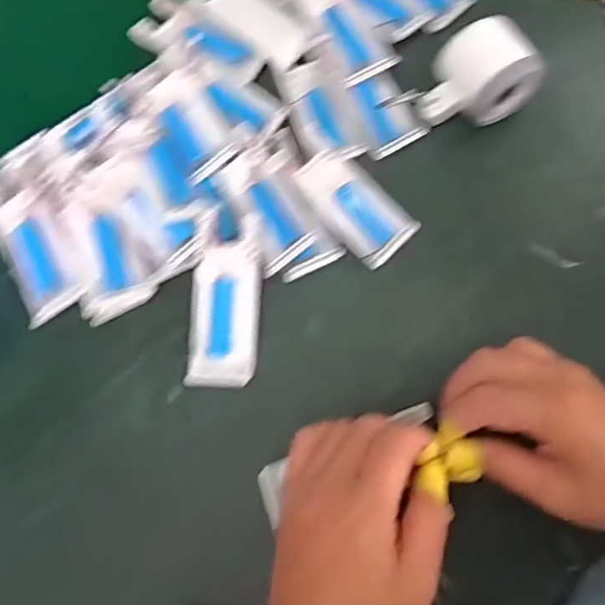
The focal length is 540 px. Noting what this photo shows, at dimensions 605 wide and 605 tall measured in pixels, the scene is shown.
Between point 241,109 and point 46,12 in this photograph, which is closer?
point 241,109

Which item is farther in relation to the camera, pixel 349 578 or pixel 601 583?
pixel 601 583

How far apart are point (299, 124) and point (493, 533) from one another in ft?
0.957

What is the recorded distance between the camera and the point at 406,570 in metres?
0.279

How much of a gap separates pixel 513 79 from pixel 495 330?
0.603ft

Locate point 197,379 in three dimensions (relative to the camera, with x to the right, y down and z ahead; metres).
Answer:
(-0.064, 0.044, 0.361)

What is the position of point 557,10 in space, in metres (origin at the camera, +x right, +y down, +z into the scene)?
(0.206, -0.236, 0.383)

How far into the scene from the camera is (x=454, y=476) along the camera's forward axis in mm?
312

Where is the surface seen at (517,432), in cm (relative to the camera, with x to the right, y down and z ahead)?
(11.5, 6.6, 29.1)

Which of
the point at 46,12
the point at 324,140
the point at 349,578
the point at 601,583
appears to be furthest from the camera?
the point at 46,12

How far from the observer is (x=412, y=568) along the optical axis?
0.281 meters

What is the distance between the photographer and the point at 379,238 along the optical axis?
363mm

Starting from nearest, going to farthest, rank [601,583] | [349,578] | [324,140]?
1. [349,578]
2. [601,583]
3. [324,140]

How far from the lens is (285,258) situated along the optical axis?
35.1 cm

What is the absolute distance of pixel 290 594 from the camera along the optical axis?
287 mm

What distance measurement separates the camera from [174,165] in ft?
1.191

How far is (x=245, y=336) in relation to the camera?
0.362 metres

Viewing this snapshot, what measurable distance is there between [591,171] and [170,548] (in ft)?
1.256

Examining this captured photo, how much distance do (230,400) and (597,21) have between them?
1.372 feet

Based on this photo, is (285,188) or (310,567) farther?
(285,188)

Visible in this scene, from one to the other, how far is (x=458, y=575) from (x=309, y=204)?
24.0 centimetres

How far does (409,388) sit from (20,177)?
0.316m

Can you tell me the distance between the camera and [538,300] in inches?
15.24
